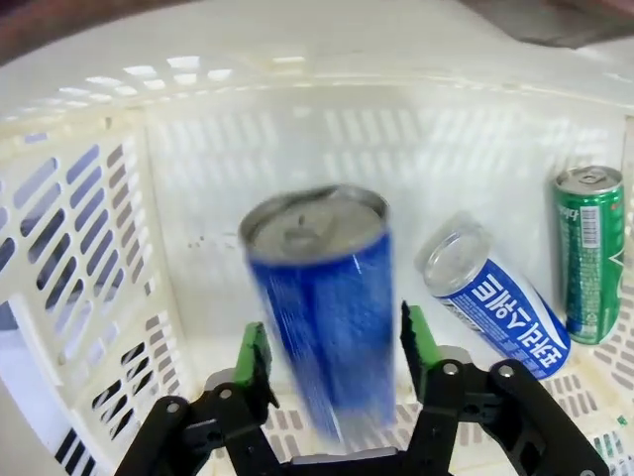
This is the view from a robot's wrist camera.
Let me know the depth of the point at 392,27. The point at 392,27 sits about 186 mm away.
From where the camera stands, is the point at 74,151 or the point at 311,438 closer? Going with the point at 74,151.
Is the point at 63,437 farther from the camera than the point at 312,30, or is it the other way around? The more distant is the point at 312,30.
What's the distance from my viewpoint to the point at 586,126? Looks like 201 mm.
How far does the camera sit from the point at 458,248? Approximately 226 mm.
